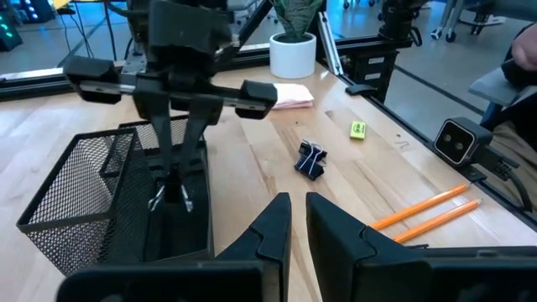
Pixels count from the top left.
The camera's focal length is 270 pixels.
Which direction, left or right, would the small black binder clip seen at <312, 152> need to go to end up on the other side of the orange pencil seen at <430, 202> as seen by the camera?
[1] right
[2] left
1
Would a coin placed midway between the small black binder clip seen at <312, 152> and the orange pencil seen at <430, 202> be on the right of the orange pencil seen at <430, 202> in the photo?
[1] no
[2] yes
1
Which side of the photo, top or bottom, should a crop start from so that the small black binder clip seen at <312, 152> disappears before the orange pencil seen at <430, 202>?
[1] top
[2] bottom
1
Once the picture is rotated 180 degrees, which would have the larger top-origin y pixel value, the orange pencil seen at <430, 202> or the small yellow-green eraser seen at <358, 125>?
[1] the small yellow-green eraser
[2] the orange pencil
1
